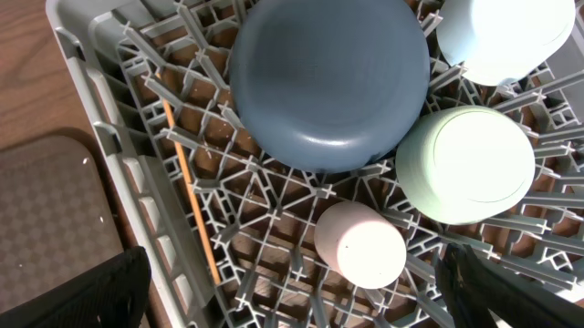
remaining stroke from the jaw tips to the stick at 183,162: 22.2 centimetres.
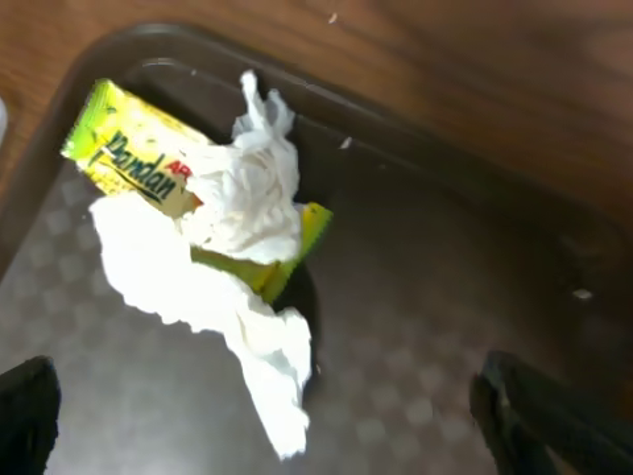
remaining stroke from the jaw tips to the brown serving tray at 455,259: 12.2 centimetres.
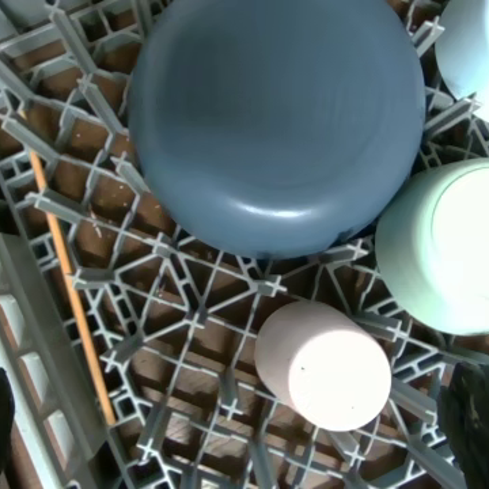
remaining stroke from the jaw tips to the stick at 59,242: 22.1 centimetres.
